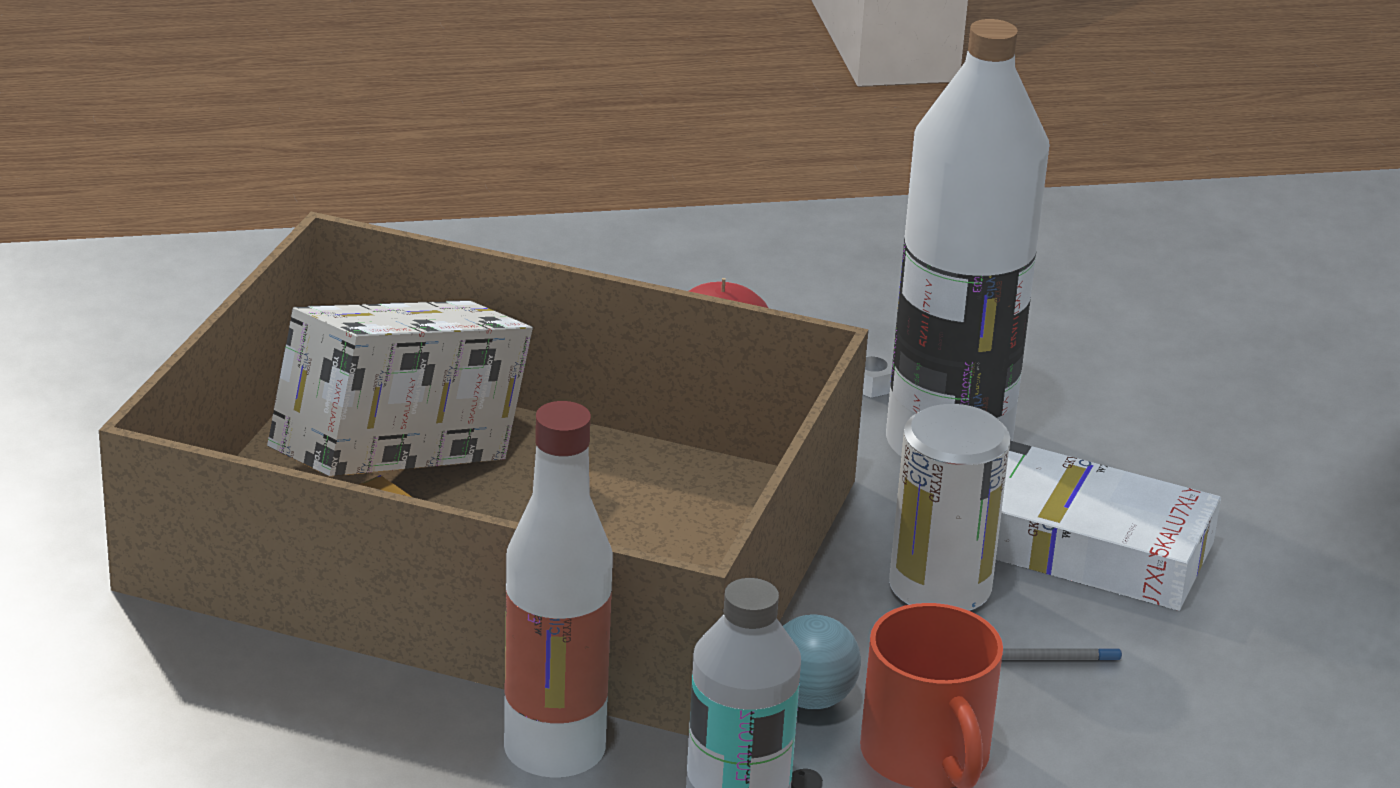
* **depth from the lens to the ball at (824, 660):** 5.7 feet.
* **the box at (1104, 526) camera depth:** 6.2 feet.
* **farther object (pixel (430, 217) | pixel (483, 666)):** Pixel (430, 217).
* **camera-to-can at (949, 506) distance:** 5.9 feet.
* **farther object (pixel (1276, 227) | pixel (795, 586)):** Pixel (1276, 227).
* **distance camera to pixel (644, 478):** 6.4 feet.
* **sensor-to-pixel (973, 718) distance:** 5.4 feet.
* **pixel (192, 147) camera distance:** 14.0 feet.
